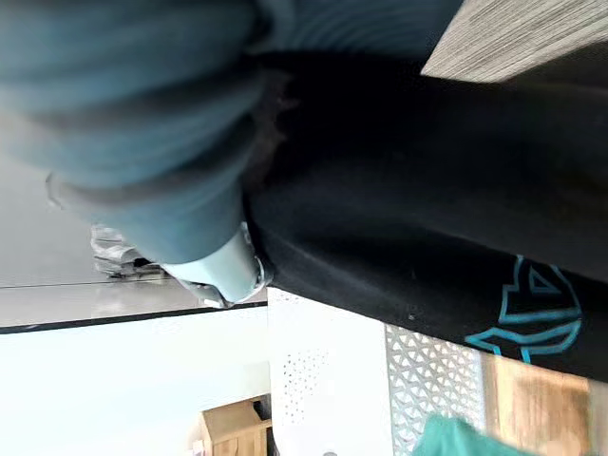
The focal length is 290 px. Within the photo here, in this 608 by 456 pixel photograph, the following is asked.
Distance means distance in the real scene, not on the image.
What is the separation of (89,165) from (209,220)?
0.031 metres

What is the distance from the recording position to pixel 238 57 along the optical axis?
57 millimetres

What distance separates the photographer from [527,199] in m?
0.098

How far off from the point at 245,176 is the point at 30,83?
0.208 feet

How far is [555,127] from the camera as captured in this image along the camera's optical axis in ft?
0.312

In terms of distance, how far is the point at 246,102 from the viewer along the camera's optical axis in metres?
0.064

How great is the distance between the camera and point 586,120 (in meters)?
0.092

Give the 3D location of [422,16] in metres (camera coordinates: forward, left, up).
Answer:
(0.068, -0.030, 0.053)

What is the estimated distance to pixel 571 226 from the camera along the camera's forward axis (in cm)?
9.6

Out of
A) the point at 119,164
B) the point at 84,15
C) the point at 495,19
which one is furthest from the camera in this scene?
the point at 495,19

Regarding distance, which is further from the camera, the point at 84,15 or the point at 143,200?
the point at 143,200

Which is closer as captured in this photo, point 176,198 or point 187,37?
point 187,37

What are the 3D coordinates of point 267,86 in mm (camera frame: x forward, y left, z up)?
(94, 10, 50)

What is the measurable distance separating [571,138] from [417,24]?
0.070m

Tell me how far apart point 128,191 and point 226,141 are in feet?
0.083

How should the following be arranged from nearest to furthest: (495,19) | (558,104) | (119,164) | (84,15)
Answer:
1. (84,15)
2. (119,164)
3. (558,104)
4. (495,19)

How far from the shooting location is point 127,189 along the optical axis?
6.6cm

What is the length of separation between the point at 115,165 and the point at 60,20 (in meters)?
0.027

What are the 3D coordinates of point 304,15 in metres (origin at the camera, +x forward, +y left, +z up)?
(0.062, -0.002, 0.048)

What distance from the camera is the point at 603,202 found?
0.303 ft

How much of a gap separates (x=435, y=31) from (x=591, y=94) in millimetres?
65

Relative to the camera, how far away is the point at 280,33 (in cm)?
6.4
